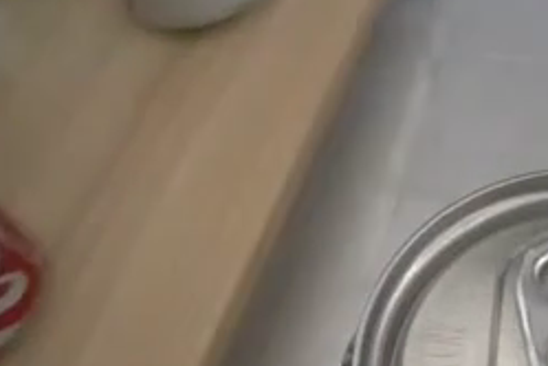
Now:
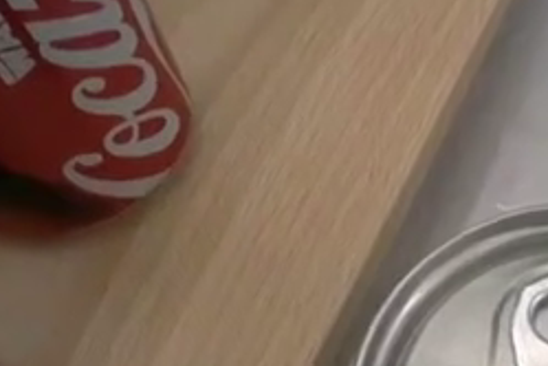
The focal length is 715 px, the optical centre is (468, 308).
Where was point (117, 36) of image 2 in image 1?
out of view
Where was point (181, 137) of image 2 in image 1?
[32, 289]
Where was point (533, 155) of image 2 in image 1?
[367, 249]
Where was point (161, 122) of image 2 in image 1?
[7, 285]
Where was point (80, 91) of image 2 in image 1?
out of view
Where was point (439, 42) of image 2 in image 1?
[257, 175]
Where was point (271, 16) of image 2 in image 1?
[112, 165]
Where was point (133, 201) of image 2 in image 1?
out of view
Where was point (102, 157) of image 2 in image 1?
out of view
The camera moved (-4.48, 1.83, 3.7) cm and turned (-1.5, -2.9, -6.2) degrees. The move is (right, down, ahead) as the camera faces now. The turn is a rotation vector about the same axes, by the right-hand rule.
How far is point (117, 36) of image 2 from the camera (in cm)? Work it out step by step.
Match in image 1: out of view, so can't triangulate
Depth ≈ 14.1 cm
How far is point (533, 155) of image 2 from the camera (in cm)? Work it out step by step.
Match in image 1: (367, 249)
Lens distortion: small
Corrected for the turn = (367, 249) rotated by (1.5, 2.9, 6.2) degrees = (411, 222)
Shift in x = 411 - 533 = -122 px
Pixels from centre = 411 - 468 = -57 px
Depth = (focal length × move right - pixels from centre × move ahead) / shift = (715 × (-4.48) - (-57) × 3.7) / (-122) = (-3203.2 - (-210.9)) / (-122) = -2992.3 / (-122) = 24.5 cm
